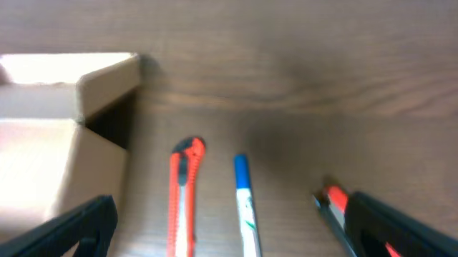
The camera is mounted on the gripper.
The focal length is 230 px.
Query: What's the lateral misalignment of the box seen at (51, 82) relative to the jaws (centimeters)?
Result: 24.0 to the left
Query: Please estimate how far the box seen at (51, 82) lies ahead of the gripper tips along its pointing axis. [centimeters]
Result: 23.6
